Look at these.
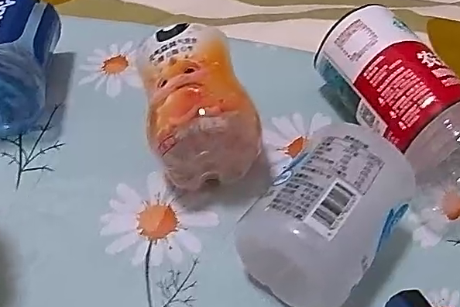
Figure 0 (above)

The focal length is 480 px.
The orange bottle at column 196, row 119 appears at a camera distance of 8.9 in.
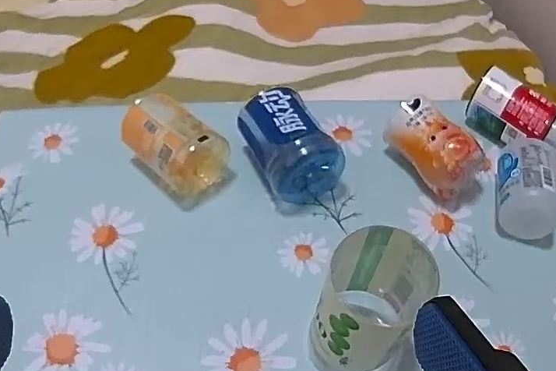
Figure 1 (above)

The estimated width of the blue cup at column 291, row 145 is 2.5 in.
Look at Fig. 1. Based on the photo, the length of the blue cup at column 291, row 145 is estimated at 4.2 in.
